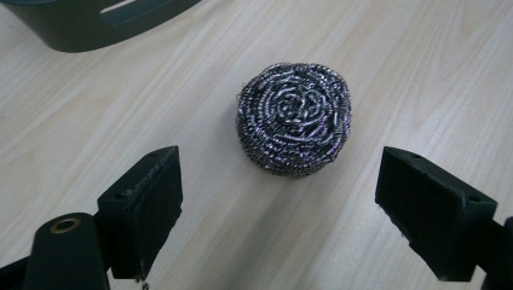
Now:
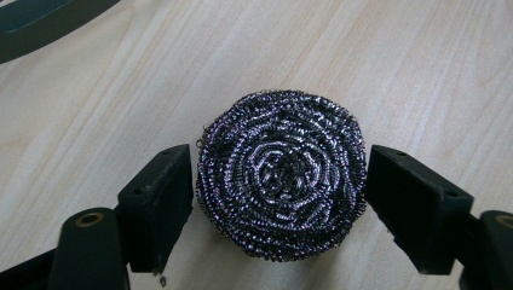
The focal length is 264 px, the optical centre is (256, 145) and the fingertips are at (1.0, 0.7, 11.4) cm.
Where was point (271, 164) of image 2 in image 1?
[288, 101]
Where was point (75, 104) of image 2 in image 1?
[146, 78]
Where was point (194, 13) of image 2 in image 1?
[234, 23]
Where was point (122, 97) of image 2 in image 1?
[180, 74]
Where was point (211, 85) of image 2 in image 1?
[244, 69]
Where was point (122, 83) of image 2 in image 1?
[181, 65]
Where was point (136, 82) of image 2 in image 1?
[190, 65]
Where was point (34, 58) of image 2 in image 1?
[120, 47]
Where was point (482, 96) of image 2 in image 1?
[443, 87]
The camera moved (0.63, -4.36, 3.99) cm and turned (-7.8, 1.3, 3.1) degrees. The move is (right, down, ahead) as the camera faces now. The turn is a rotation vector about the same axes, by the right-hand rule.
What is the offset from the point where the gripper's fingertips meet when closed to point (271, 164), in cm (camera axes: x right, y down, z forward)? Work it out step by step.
In image 1: (288, 101)
Lens distortion: small
Without the rotation = (288, 101) rotated by (7.8, -1.3, -3.1) degrees = (279, 62)
Parallax in y = 62 - 164 = -102 px
Pixels from centre = 62 - 145 = -83 px
Depth = (focal length · move down - pixels from centre · move ahead) / parallax = (264 · (-4.36) - (-83) · 3.99) / (-102) = (-1151.04 - (-331.17)) / (-102) = -819.87 / (-102) = 8.0 cm
Right of the camera = (x - centre x) · depth / focal length = (271 - 256) · 8.0 / 264 = 0.5 cm
Down from the camera = (y - centre y) · depth / focal length = (164 - 145) · 8.0 / 264 = 0.6 cm
Offset = (right, down, depth) - fingertips = (0.5, 0.6, 8.0) - (1.0, 0.7, 11.4) = (-0.5, -0.1, -3.4) cm
Between the fingers? maybe
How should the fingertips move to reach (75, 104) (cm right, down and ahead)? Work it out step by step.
In image 1: (146, 78)
Lens distortion: small
Without the rotation = (146, 78) rotated by (7.8, -1.3, -3.1) degrees = (129, 44)
Parallax in y = 44 - 104 = -60 px
Pixels from centre = 44 - 145 = -101 px
Depth = (focal length · move down - pixels from centre · move ahead) / parallax = (264 · (-4.36) - (-101) · 3.99) / (-60) = (-1151.04 - (-402.99)) / (-60) = -748.05 / (-60) = 12.5 cm
Right of the camera = (x - centre x) · depth / focal length = (75 - 256) · 12.5 / 264 = -8.6 cm
Down from the camera = (y - centre y) · depth / focal length = (104 - 145) · 12.5 / 264 = -1.9 cm
Offset = (right, down, depth) - fingertips = (-8.6, -1.9, 12.5) - (1.0, 0.7, 11.4) = (-9.6, -2.6, 1.1) cm
Between the fingers? no
